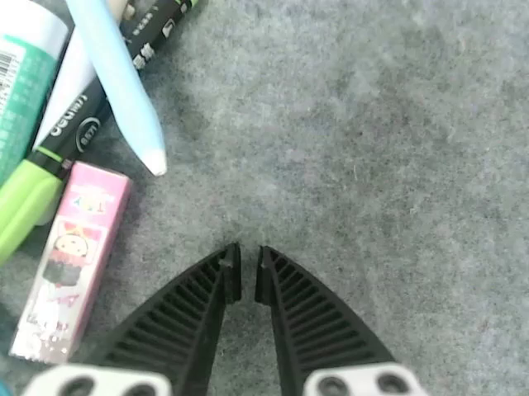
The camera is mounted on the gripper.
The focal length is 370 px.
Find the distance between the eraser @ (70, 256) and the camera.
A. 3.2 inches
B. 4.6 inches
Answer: B
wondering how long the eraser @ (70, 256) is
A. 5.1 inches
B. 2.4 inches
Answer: B
